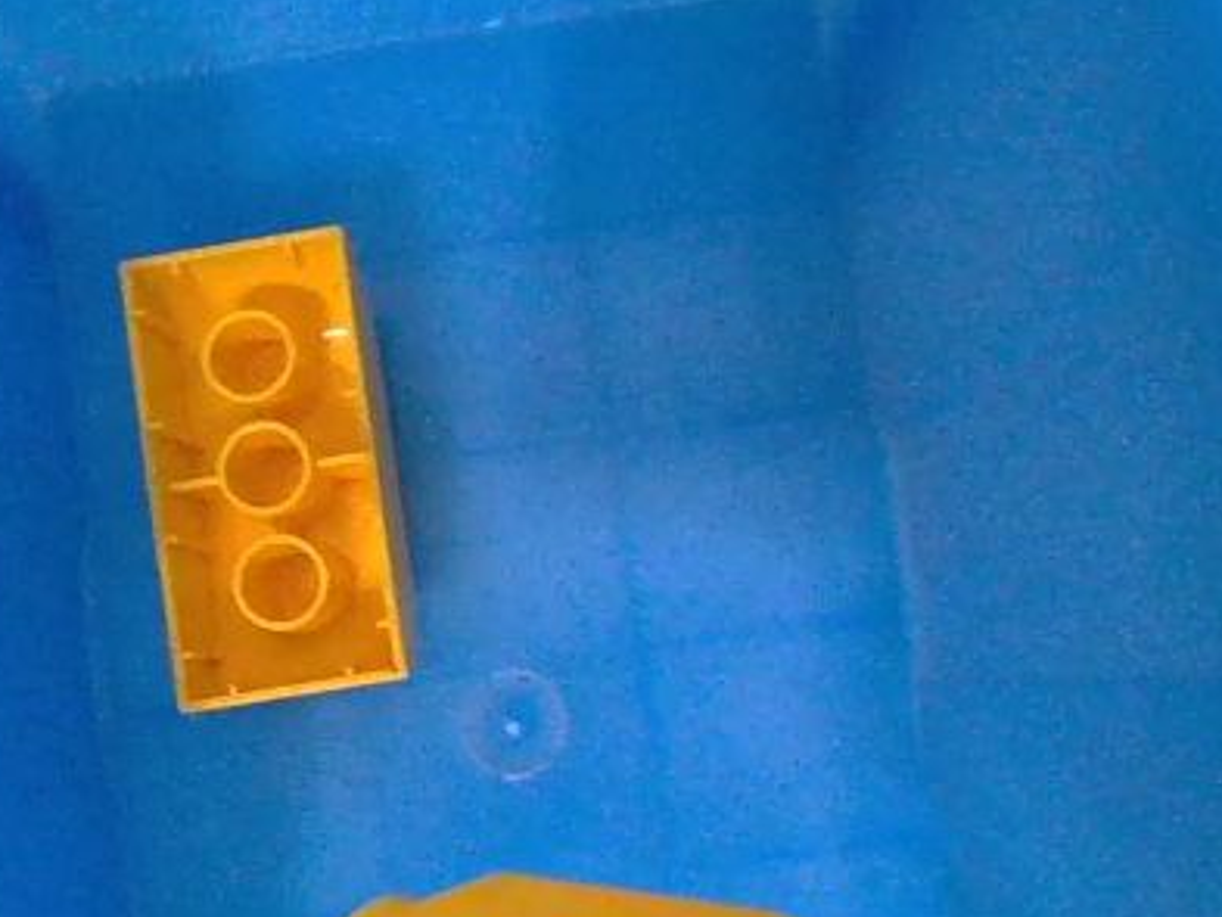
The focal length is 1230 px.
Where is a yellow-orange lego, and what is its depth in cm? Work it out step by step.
Pixel: (272, 483)
Opposite edges: (238, 244), (301, 691)
Apparent span = √((301 − 238)² + (691 − 244)²) = 451 px
Actual span ≈ 6.3 cm
Distance from the camera = focal length × actual span / apparent span = 1230 × 6.3 / 451 = 17.2 cm
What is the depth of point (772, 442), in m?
0.190
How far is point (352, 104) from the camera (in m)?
0.194
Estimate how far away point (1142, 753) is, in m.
0.116
